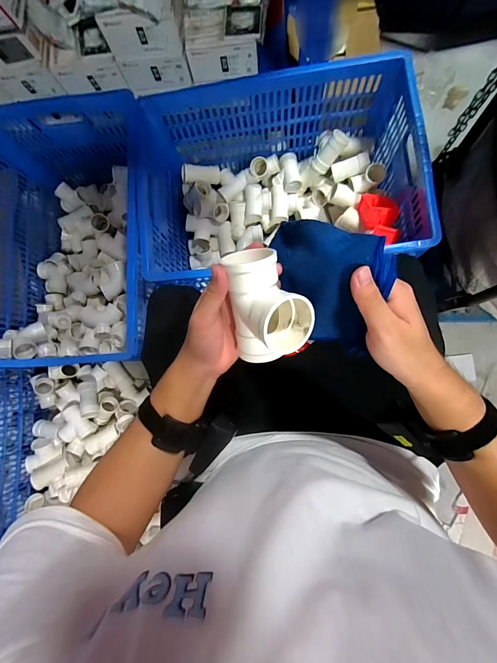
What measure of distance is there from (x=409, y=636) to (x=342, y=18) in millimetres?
1410

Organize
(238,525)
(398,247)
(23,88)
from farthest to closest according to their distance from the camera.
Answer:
(23,88) > (398,247) > (238,525)

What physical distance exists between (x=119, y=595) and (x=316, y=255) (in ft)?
0.970

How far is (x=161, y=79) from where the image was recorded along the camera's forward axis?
0.833 meters

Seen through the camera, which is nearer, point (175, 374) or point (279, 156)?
point (175, 374)

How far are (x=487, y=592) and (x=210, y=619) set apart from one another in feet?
0.575

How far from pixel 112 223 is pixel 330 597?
1077mm

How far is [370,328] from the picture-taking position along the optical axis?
0.896 feet

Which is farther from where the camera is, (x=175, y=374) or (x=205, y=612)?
(x=175, y=374)

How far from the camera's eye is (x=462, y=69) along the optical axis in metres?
1.023

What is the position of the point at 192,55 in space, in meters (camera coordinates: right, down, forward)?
(-0.139, -0.681, 0.789)

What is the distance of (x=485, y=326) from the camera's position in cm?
100.9

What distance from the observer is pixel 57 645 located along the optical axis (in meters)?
0.174

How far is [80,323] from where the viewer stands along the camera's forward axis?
973 mm

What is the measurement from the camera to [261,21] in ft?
2.432

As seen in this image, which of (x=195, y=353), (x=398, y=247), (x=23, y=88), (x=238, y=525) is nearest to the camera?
(x=238, y=525)

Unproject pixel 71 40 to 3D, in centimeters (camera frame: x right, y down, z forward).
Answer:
(-42.6, -69.9, 76.6)

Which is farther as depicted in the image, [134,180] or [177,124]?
[177,124]

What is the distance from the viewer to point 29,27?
731 mm

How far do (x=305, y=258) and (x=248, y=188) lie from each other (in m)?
0.837

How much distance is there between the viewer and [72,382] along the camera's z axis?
1072mm

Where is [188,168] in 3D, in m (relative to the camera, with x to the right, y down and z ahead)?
(-0.183, -0.497, 0.976)

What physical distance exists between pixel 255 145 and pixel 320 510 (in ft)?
3.237
